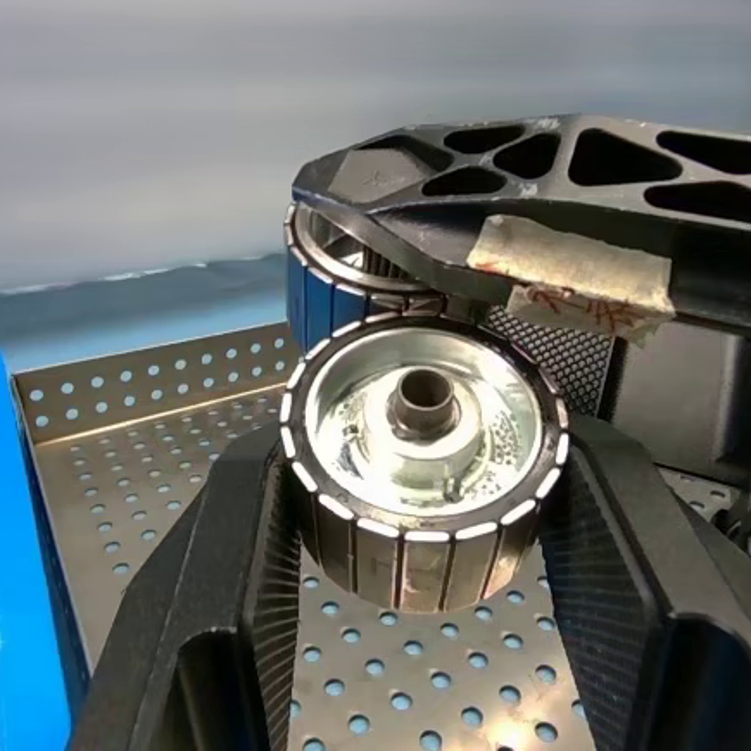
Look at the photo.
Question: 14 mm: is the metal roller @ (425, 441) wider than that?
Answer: Yes

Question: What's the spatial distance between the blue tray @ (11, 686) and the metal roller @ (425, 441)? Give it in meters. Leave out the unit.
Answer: 0.130

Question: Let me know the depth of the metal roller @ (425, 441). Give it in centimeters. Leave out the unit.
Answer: 8.4

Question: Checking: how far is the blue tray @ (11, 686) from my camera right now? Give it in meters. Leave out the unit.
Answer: 0.155

